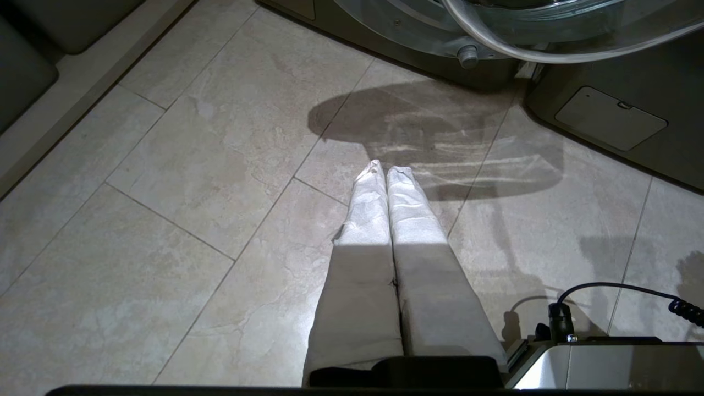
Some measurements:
**What depth does the camera see the spot at [205, 206] at?
A) 49 inches B) 17 inches C) 28 inches**
C) 28 inches

**What's the distance from my viewpoint to the spot at [526, 264]?
A) 27 inches B) 15 inches**
A) 27 inches

**Is the separation between the spot at [263, 245] and the camera under 20 inches?
A) No B) Yes**
A) No

**How far is the spot at [79, 245] from the spot at [526, 264]?
A) 34 inches B) 10 inches C) 18 inches D) 63 inches**
A) 34 inches

